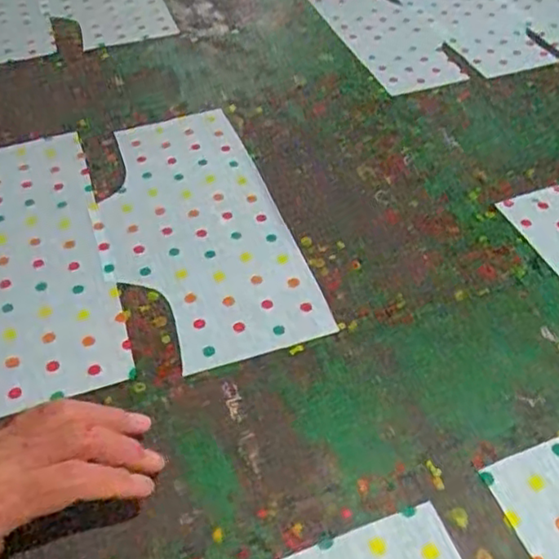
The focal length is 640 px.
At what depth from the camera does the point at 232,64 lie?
80.2 cm

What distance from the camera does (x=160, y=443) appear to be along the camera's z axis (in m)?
0.446

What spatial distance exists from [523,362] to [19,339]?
38.7 cm

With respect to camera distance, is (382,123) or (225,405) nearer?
(225,405)

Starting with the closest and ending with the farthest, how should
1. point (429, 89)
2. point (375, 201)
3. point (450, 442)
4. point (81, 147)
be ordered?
point (450, 442) < point (375, 201) < point (81, 147) < point (429, 89)

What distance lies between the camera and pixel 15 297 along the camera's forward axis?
0.539m

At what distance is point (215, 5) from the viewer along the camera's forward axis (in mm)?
937

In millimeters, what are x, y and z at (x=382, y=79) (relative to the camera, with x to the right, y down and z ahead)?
(124, -241, 767)

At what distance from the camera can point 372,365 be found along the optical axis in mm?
483

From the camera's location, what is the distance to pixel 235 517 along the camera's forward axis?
1.340ft

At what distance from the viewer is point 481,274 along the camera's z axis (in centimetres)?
54.6

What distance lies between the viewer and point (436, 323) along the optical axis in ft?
1.678

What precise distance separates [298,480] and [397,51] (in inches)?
23.59

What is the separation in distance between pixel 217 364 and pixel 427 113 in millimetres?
404

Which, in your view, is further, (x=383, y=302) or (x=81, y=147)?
(x=81, y=147)

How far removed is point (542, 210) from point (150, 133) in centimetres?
41.0

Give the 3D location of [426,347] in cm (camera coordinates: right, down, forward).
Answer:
(11.3, 5.2, 49.5)

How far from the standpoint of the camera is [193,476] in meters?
0.429

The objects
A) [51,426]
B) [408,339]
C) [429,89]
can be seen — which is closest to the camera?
[51,426]

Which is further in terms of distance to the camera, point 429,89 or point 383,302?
point 429,89

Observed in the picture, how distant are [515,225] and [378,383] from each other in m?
0.220

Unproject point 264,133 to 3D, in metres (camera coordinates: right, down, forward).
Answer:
(-0.016, -0.162, 0.708)

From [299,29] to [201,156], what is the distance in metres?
0.320
